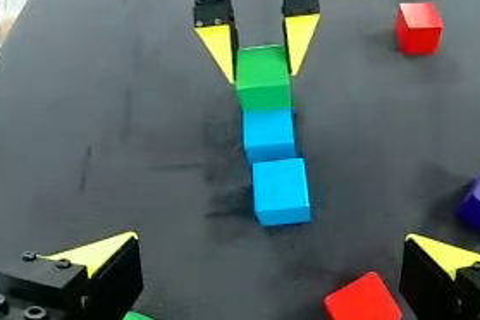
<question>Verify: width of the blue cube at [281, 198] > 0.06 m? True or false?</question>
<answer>False.</answer>
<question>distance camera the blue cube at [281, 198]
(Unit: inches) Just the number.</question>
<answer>7.7</answer>
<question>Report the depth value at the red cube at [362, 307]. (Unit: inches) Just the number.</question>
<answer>6.2</answer>
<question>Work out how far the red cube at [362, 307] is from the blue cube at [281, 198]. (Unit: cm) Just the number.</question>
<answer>7.4</answer>
